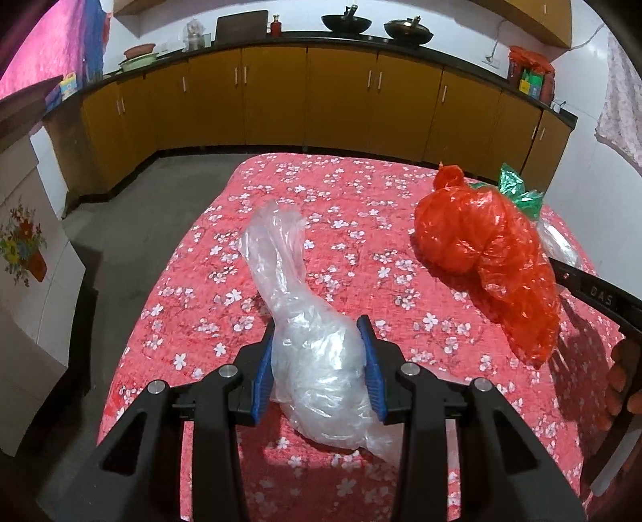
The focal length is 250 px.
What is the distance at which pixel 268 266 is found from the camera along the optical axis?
105mm

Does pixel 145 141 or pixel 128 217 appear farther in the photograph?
pixel 145 141

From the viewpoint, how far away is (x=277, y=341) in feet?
0.31

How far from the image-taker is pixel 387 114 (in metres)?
1.22

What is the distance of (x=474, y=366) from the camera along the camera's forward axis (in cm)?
12.5

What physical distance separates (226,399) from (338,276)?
0.399ft

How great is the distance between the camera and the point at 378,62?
99.8 centimetres

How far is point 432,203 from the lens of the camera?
6.45 inches

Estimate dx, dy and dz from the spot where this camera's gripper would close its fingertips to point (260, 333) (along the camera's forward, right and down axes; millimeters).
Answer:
(9, -35, 9)

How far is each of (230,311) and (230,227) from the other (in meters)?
0.09

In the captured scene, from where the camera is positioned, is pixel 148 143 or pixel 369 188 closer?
pixel 369 188

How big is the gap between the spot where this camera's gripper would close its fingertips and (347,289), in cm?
4.2

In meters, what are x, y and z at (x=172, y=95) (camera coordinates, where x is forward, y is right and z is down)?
(1.154, -0.988, -1.100)

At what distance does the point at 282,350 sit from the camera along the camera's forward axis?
0.09 metres

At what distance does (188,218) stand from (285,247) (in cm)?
113.4

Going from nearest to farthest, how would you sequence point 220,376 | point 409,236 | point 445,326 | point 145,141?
point 220,376 < point 445,326 < point 409,236 < point 145,141

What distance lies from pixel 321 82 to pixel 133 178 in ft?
4.66

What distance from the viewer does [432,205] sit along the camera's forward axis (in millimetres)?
164

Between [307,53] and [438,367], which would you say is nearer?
[438,367]

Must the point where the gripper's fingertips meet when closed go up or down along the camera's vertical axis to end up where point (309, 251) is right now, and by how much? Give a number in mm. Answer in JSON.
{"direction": "up", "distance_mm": 42}

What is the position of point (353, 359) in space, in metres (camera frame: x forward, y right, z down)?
(0.091, 0.013, 0.039)

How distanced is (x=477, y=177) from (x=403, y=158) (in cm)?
58.5

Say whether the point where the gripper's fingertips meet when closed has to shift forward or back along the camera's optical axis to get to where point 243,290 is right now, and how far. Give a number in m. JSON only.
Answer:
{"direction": "forward", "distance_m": 0.030}

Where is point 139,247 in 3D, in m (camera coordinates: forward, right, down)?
(0.902, -0.819, -0.058)

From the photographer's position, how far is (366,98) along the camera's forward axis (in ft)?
3.82

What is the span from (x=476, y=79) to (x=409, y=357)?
160.9 cm

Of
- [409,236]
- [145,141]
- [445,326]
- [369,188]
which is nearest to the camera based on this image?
[445,326]
